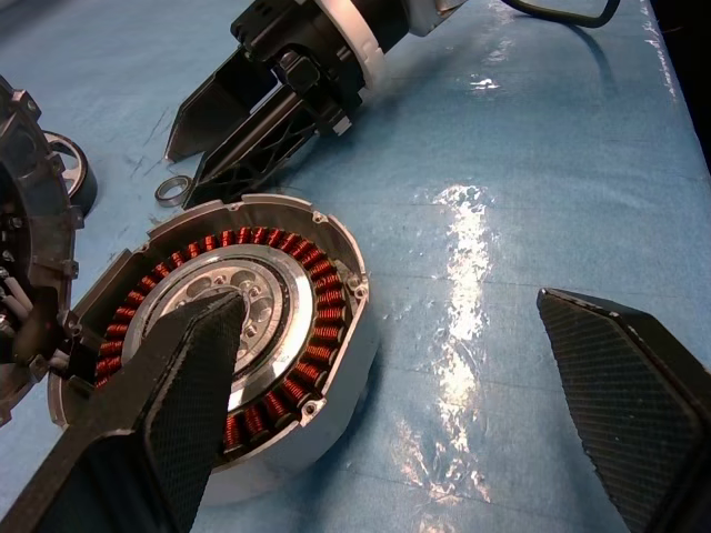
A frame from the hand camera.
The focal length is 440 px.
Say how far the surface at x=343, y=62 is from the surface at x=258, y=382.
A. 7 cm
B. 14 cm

B. 14 cm

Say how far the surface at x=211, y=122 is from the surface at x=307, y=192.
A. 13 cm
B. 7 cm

B. 7 cm

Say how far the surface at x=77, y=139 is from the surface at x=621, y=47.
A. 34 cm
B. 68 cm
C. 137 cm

A. 34 cm

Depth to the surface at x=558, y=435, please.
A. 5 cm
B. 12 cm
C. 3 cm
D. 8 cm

B. 12 cm

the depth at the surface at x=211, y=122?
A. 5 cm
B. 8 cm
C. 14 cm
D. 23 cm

D. 23 cm

